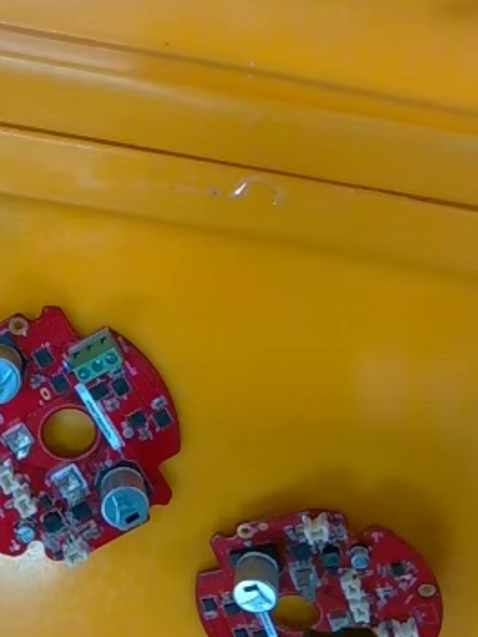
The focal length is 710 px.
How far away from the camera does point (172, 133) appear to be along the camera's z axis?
157mm

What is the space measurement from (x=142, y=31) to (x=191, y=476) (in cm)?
15.4

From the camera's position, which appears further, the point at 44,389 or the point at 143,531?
the point at 143,531

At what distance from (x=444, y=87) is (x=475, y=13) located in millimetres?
22

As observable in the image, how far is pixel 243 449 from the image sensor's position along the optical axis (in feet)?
0.855

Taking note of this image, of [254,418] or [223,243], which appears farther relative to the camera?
[254,418]

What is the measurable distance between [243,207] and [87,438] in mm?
122

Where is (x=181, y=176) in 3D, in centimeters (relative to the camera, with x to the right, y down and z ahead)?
(-1.3, -3.2, 16.0)

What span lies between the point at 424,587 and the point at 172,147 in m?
0.195

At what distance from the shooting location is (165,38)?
0.210 meters

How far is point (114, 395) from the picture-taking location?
243mm

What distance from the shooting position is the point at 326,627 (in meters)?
0.280

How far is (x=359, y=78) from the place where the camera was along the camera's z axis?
220mm

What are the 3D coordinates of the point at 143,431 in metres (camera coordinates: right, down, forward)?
(-0.034, 0.040, 0.249)

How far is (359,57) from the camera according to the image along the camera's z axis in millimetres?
218

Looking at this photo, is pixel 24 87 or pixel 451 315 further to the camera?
pixel 451 315

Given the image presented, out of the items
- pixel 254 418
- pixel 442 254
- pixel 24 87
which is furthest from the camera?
pixel 254 418

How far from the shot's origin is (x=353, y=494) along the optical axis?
10.68 inches

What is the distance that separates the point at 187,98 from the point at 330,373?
126 millimetres

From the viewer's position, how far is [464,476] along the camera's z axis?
0.895ft

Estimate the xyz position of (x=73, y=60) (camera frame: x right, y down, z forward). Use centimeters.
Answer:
(-4.6, -7.2, 19.3)

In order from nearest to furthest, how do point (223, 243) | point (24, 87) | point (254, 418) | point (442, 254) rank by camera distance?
point (24, 87)
point (442, 254)
point (223, 243)
point (254, 418)

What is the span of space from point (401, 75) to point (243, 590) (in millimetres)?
180
